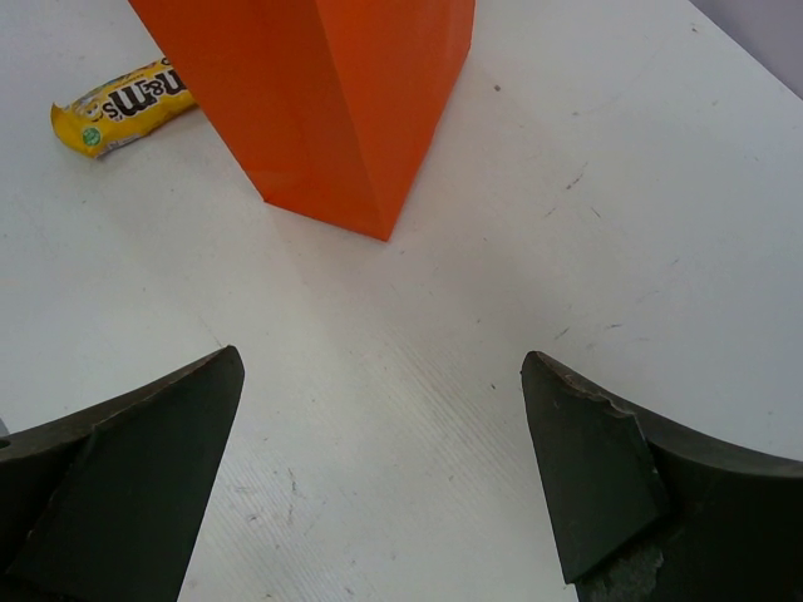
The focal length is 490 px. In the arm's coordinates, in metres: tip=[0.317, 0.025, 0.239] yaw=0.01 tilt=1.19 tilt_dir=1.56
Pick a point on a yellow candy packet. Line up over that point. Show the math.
Yellow candy packet: at (123, 109)
Spot straight below the gripper: (377, 419)
Gap right in the image ~ -0.215 m
Gap up in the image ~ 0.244 m
Image right, in the arm's axes = (cos(yaw), sin(yaw)) = (cos(0.01), sin(0.01)) = (1.000, 0.010)
Image up, in the arm's axes = (-sin(yaw), cos(yaw)) = (-0.010, 1.000)
Move = gap right * image right + gap up * image up = -0.215 * (1.000, 0.010) + 0.244 * (-0.010, 1.000) = (-0.217, 0.242) m
Goal = tip + move = (0.317, 0.025) + (-0.217, 0.242) = (0.100, 0.267) m
Distance to move = sqrt((-0.217)**2 + 0.242**2) = 0.325 m
Lined up before moving (within 0.02 m)? 0.325 >= 0.02, so no
